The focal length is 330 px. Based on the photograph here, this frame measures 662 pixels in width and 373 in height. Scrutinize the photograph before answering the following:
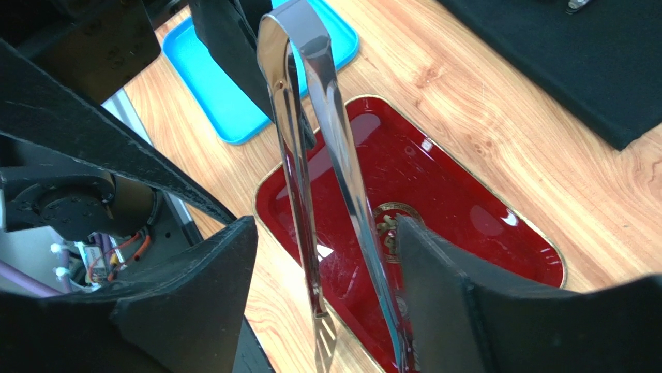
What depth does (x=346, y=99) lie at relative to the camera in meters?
0.35

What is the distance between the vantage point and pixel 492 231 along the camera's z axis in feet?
0.94

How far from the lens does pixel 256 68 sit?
13.4 centimetres

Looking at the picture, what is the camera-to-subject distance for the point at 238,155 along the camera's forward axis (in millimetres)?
362

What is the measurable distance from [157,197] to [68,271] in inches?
5.12

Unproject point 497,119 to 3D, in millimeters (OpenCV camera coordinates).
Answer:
(162, -62, 314)

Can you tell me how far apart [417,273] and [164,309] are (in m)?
0.08

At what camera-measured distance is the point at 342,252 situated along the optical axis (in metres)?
0.31

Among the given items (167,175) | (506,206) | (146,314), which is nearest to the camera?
(146,314)

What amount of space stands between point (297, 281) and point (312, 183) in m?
0.10

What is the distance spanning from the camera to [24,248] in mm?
379

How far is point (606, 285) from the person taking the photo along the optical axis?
0.26 metres

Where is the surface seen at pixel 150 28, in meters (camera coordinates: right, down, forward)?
(-0.071, -0.063, 0.133)

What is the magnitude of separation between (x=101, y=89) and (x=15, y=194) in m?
0.15

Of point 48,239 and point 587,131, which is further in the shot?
point 48,239

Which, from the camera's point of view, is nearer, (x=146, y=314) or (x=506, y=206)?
(x=146, y=314)

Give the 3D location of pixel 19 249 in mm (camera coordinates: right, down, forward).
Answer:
(-353, 74, 379)

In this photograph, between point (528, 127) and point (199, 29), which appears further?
point (528, 127)

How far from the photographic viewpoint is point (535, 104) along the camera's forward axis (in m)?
0.31

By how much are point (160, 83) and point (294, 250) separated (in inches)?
10.76

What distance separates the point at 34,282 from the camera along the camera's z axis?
350mm

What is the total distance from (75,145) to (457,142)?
29.7 cm

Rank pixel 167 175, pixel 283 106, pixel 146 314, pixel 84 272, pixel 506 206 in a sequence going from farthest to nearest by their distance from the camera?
pixel 84 272
pixel 506 206
pixel 283 106
pixel 167 175
pixel 146 314
